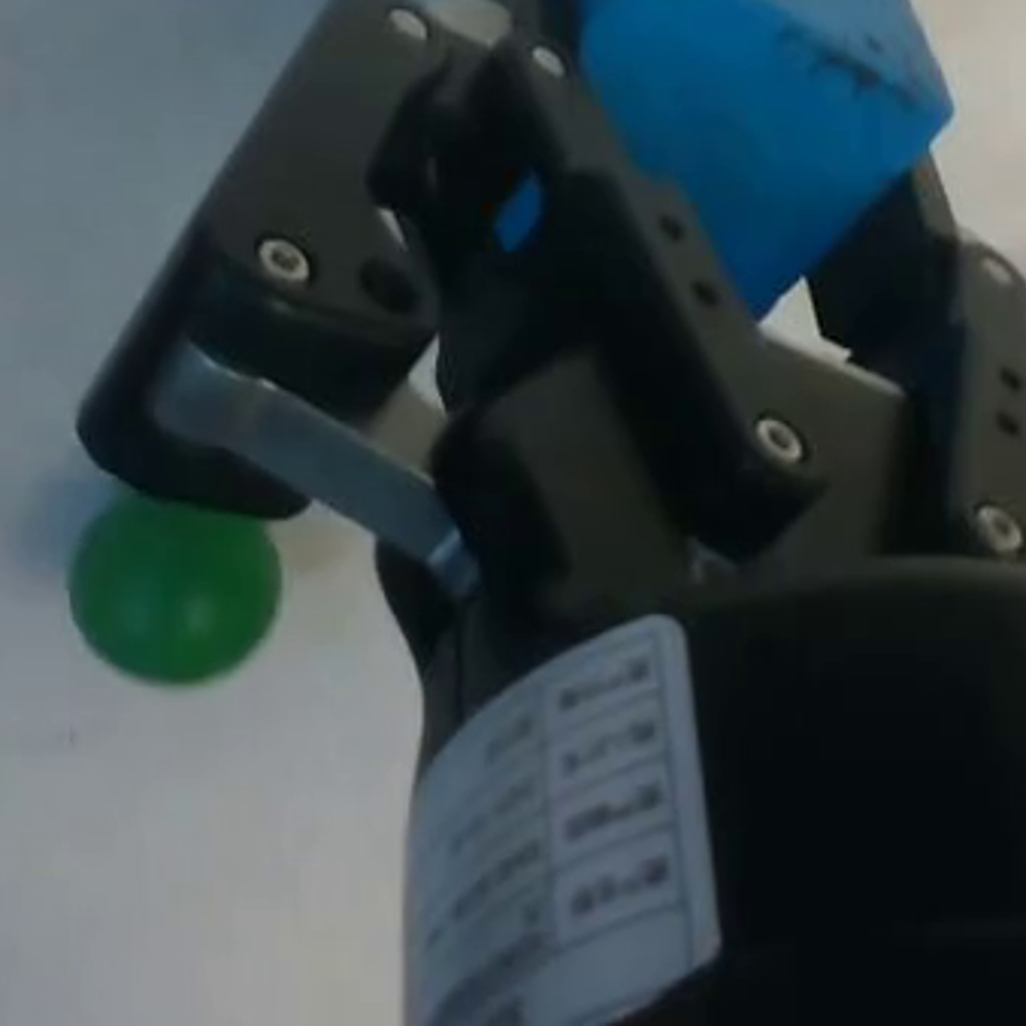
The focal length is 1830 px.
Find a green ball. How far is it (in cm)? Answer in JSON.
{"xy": [171, 585], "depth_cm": 36.4}
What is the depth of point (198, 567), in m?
0.366
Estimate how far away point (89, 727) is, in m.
0.446
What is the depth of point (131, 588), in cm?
36.4
